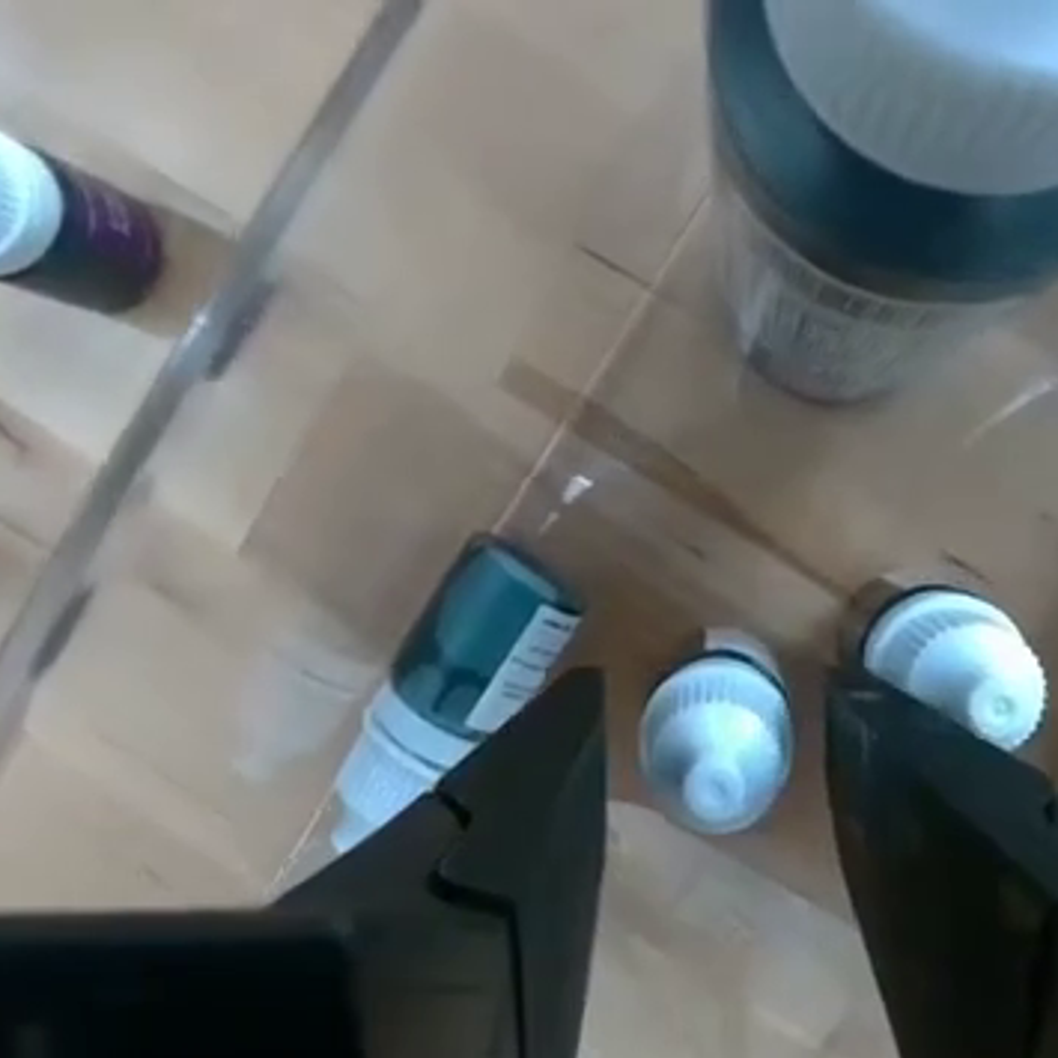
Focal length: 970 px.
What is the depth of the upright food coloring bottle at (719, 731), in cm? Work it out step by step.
Actual size ≈ 1.7 cm
Edge pixels: (639, 731), (791, 731)
Apparent size = 791 − 639 = 152 px
Distance = focal length × actual size / apparent size = 970 × 1.7 / 152 = 10.8 cm
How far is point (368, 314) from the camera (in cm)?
14.8
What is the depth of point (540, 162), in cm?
14.5
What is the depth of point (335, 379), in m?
0.149
